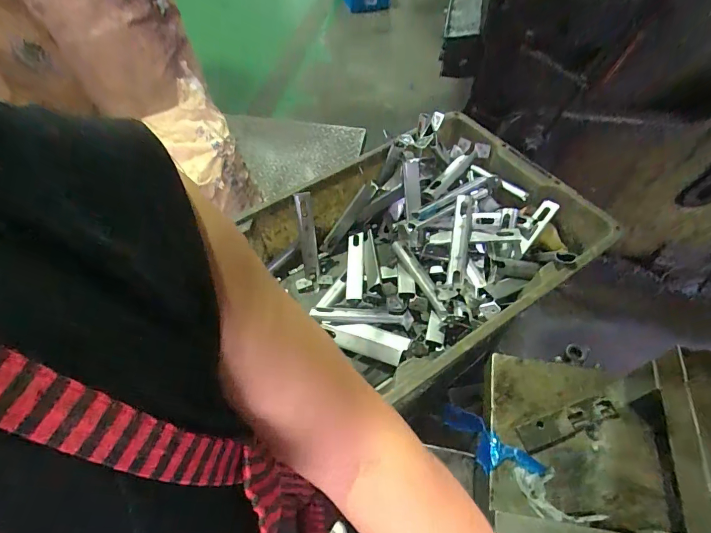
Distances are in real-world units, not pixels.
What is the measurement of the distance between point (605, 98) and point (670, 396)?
3.000 feet

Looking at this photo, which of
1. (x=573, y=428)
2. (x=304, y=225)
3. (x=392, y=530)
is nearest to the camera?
(x=392, y=530)

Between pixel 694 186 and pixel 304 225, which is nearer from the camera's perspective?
pixel 304 225

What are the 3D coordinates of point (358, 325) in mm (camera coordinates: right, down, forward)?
(5, 100, 661)

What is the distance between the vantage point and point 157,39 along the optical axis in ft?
3.418

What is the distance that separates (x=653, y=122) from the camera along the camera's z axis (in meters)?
1.080

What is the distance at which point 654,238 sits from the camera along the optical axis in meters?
1.355

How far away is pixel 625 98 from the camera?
3.338 feet

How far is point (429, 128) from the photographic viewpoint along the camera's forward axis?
72.3cm

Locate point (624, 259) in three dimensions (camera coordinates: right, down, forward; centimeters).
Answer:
(100.2, -2.5, 144.3)

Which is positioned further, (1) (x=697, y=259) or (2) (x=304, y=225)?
(1) (x=697, y=259)

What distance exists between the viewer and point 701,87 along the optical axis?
3.230 ft

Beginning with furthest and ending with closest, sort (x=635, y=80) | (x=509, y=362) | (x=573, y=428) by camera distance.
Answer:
1. (x=635, y=80)
2. (x=509, y=362)
3. (x=573, y=428)

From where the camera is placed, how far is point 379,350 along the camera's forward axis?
0.622 metres

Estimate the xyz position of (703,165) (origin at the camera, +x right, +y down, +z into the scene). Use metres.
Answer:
(1.030, -0.299, 1.149)

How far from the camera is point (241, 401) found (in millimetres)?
209

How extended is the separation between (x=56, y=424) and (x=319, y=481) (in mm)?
193

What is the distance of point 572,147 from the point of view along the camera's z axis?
116.1cm

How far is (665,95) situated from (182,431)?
132.7 cm

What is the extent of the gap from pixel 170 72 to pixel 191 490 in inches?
48.18

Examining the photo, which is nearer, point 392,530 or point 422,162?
point 392,530

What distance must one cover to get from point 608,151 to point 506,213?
72.0cm

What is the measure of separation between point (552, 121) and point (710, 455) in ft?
3.134
